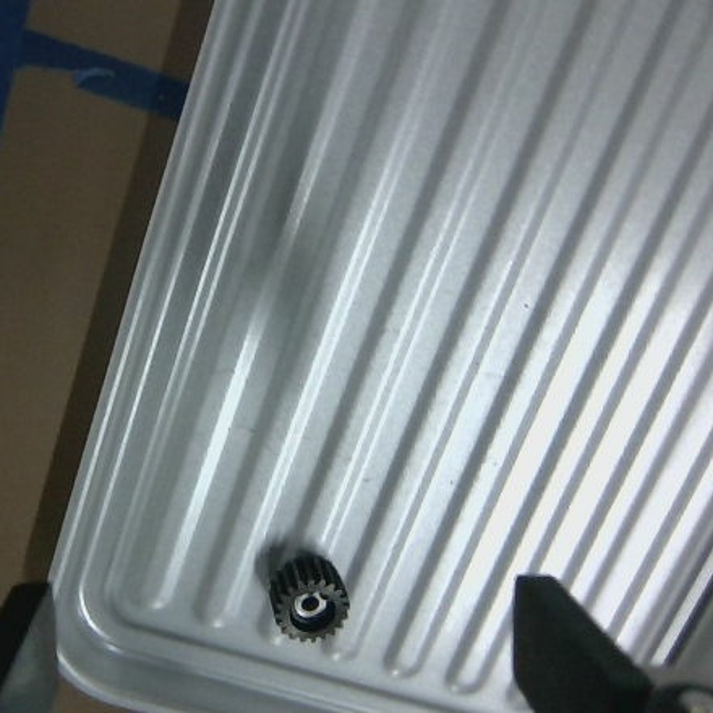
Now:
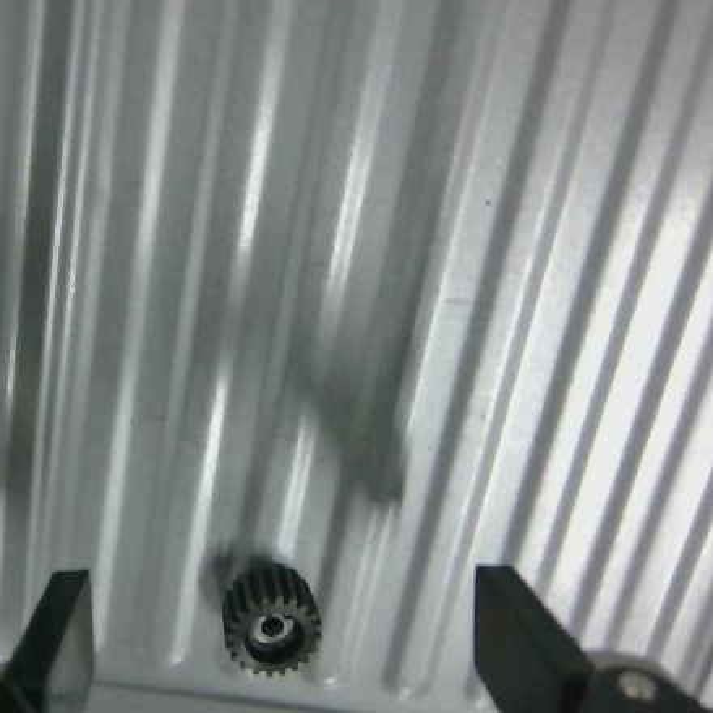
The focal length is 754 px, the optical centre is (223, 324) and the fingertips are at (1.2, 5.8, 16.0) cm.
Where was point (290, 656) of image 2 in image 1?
[322, 627]
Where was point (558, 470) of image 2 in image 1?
[546, 512]
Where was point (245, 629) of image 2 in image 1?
[290, 602]
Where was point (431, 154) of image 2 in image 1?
[491, 264]
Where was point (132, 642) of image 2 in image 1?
[192, 602]
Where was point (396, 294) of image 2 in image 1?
[447, 362]
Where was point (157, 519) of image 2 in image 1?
[233, 507]
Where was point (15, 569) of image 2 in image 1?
[111, 533]
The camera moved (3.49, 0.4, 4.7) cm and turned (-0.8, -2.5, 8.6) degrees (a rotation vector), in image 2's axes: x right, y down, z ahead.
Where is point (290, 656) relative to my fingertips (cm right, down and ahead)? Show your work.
Match in image 1: (322, 627)
Lens distortion: small
Without the rotation = (322, 627) rotated by (0.8, 2.5, -8.6) degrees = (399, 597)
Shift in x = 399 - 290 = 109 px
Pixels from centre = 399 - 223 = 176 px
Depth = (focal length * move right - pixels from centre * move ahead) / shift = (754 * 3.49 - 176 * 4.7) / 109 = (2631.46 - 827.2) / 109 = 1804.26 / 109 = 16.6 cm
Right of the camera = (x - centre x) * depth / focal length = (290 - 223) * 16.6 / 754 = 1.5 cm
Down from the camera = (y - centre y) * depth / focal length = (656 - 324) * 16.6 / 754 = 7.3 cm
Offset = (right, down, depth) - fingertips = (1.5, 7.3, 16.6) - (1.2, 5.8, 16.0) = (0.3, 1.5, 0.6) cm
Would closing now pinch that exact spot? maybe
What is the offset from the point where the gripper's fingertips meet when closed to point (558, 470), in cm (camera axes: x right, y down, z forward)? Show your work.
Match in image 1: (546, 512)
Lens distortion: small
Without the rotation = (546, 512) rotated by (0.8, 2.5, -8.6) degrees = (609, 451)
Shift in x = 609 - 558 = 51 px
Pixels from centre = 609 - 223 = 386 px
Depth = (focal length * move right - pixels from centre * move ahead) / shift = (754 * 3.49 - 386 * 4.7) / 51 = (2631.46 - 1814.2) / 51 = 817.26 / 51 = 16.0 cm
Right of the camera = (x - centre x) * depth / focal length = (558 - 223) * 16.0 / 754 = 7.1 cm
Down from the camera = (y - centre y) * depth / focal length = (470 - 324) * 16.0 / 754 = 3.1 cm
Offset = (right, down, depth) - fingertips = (7.1, 3.1, 16.0) - (1.2, 5.8, 16.0) = (5.9, -2.7, 0.0) cm
Would closing now pinch that exact spot? no
